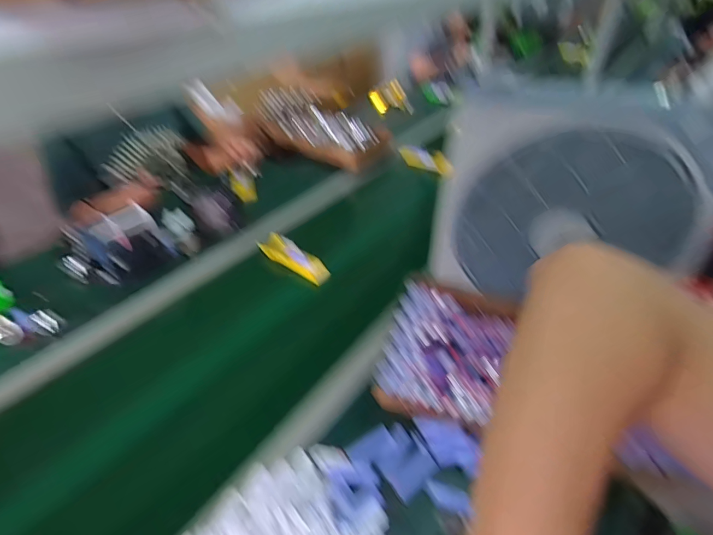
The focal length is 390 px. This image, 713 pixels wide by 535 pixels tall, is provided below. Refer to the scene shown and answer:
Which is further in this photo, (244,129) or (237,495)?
(244,129)

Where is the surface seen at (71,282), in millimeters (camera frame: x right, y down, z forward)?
(-629, 33, 892)

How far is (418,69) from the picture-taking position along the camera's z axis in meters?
1.973

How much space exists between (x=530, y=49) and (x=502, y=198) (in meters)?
1.994

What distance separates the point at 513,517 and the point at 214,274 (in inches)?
33.30

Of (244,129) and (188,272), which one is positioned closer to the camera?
(188,272)

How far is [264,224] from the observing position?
1.096 metres

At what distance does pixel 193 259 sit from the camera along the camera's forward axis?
38.30 inches

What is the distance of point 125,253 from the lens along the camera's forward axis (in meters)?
0.837

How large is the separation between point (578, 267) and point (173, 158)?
4.072ft

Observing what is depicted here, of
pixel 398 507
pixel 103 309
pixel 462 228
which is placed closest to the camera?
pixel 398 507

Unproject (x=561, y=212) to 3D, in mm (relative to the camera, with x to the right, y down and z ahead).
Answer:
(285, -76, 530)

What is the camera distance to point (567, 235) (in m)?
0.538

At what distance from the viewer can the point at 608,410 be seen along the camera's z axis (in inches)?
8.17

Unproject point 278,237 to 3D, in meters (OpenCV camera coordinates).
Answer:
(-0.182, -0.070, 0.925)

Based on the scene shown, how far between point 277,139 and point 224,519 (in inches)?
46.24

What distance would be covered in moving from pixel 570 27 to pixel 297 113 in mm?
1744

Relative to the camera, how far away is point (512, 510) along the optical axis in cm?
20.6

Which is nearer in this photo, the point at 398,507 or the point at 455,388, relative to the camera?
the point at 398,507

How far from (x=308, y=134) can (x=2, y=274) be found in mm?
917

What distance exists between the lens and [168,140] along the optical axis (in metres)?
1.189

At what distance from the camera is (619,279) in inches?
9.41

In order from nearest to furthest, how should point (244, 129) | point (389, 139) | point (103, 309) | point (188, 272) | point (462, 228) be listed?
point (462, 228)
point (103, 309)
point (188, 272)
point (389, 139)
point (244, 129)
